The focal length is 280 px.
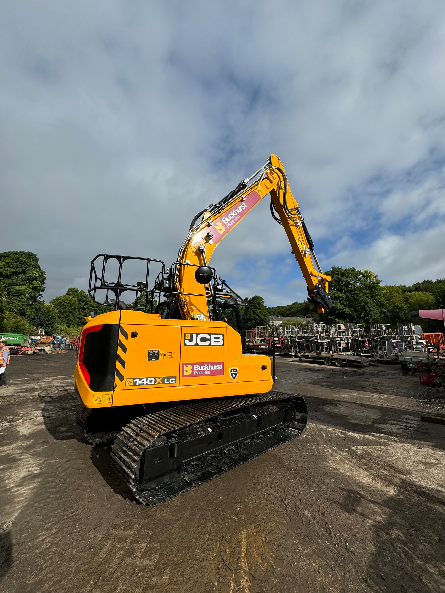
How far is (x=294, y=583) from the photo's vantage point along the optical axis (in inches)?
91.8

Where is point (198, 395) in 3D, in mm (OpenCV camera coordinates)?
(-367, 1506, 4211)

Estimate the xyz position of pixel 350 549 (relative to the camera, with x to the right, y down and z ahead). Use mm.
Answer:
(1242, 2459, 2688)

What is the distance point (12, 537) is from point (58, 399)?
23.1 feet

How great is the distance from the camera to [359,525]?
3.04m

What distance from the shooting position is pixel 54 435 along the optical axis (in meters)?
5.91

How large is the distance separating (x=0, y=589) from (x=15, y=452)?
3.42 metres

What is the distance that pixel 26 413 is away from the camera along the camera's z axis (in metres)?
7.49

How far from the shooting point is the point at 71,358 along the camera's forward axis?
25.1 meters

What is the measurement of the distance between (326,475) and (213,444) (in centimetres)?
174

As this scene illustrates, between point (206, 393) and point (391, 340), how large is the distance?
21.6 meters

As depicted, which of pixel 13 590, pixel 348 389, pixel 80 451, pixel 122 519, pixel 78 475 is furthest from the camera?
pixel 348 389

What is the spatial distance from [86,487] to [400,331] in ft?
83.1

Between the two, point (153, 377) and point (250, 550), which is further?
point (153, 377)

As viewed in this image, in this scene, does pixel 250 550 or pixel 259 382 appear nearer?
pixel 250 550

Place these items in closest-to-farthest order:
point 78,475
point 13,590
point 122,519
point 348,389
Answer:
1. point 13,590
2. point 122,519
3. point 78,475
4. point 348,389

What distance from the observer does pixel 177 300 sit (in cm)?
519

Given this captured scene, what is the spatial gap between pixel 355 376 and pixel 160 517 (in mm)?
14183

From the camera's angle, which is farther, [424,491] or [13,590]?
[424,491]

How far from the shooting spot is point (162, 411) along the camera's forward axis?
4070mm

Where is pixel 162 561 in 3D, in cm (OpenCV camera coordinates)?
(-55, 245, 256)

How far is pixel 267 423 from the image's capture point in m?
5.09

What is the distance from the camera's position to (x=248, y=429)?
4680 mm
